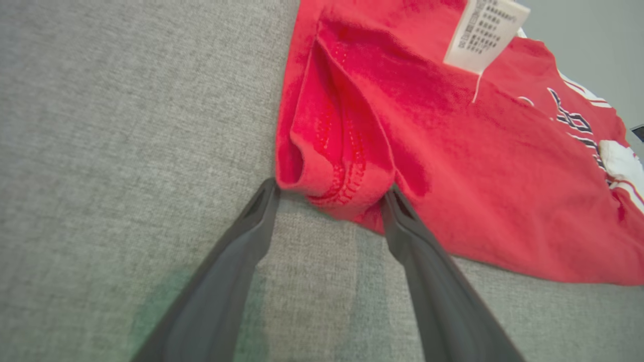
(1) Camera distance of the spot at (435, 262)? Round it.
Solution: About 7 centimeters
(2) What's the range from the camera to the spot at (349, 126)? Round it.
Solution: About 11 centimeters
(3) The spot at (203, 150) or the spot at (346, 36): which one is nearer the camera?
Solution: The spot at (203, 150)
(4) Camera distance of the spot at (433, 211)? Round it.
Solution: About 11 centimeters
